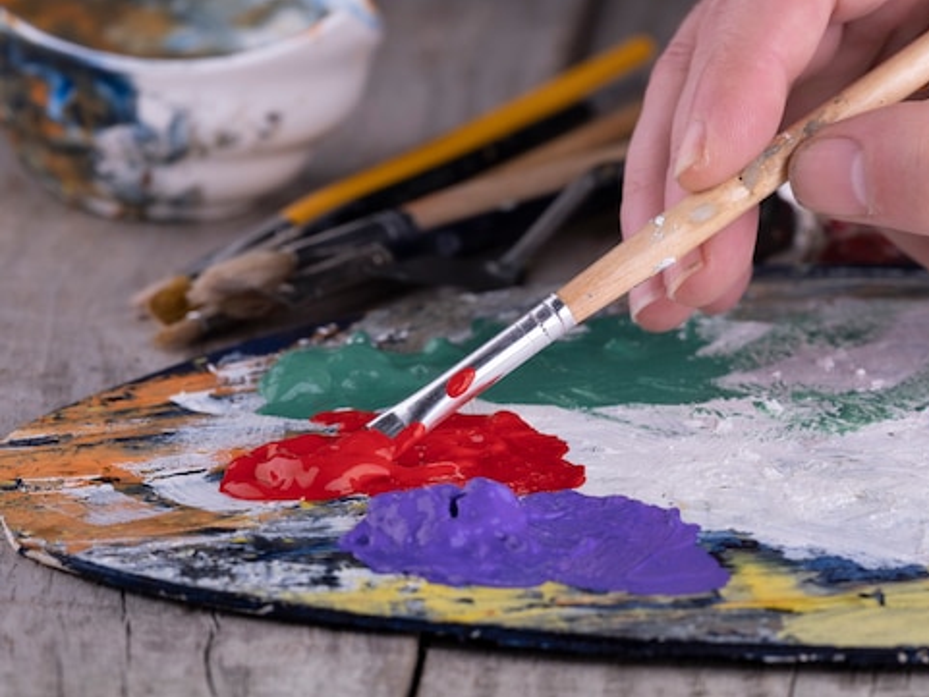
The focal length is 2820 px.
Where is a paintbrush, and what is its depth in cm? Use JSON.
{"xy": [410, 167], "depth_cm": 69.2}
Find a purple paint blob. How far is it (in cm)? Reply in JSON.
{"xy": [534, 541], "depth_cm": 49.3}
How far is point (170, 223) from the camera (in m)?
0.680
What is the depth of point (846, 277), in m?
0.624
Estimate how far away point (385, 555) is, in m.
0.489
